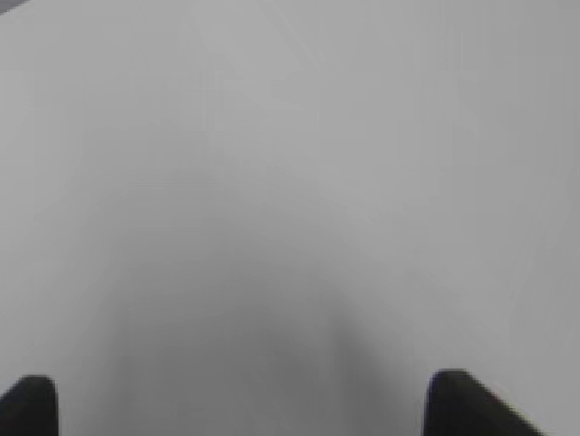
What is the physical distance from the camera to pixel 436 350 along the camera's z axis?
193 mm

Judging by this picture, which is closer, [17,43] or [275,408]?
[275,408]

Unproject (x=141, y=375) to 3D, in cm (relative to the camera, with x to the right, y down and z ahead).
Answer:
(-4.3, 4.6, 21.1)

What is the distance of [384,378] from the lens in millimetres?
194

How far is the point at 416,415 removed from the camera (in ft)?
0.619

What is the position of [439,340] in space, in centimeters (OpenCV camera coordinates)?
(3.9, 3.2, 19.4)

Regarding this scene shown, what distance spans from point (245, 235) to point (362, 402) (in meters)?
0.060

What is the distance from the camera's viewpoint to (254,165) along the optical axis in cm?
23.0

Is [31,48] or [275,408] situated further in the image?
[31,48]

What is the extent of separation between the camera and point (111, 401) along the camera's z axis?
0.210m

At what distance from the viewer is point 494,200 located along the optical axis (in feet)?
0.674

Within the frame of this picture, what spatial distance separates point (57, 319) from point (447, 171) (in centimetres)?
12.7

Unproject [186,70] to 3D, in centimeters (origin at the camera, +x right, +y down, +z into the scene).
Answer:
(-3.6, -5.2, 25.2)

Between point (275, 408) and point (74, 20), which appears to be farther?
point (74, 20)

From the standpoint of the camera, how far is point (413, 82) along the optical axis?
0.227 metres

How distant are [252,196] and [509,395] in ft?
0.298

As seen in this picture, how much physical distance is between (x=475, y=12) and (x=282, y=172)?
7.7 centimetres

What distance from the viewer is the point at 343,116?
228mm

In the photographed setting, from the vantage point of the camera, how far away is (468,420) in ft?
0.336

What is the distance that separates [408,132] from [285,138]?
38 millimetres

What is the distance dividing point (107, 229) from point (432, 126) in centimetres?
10.7
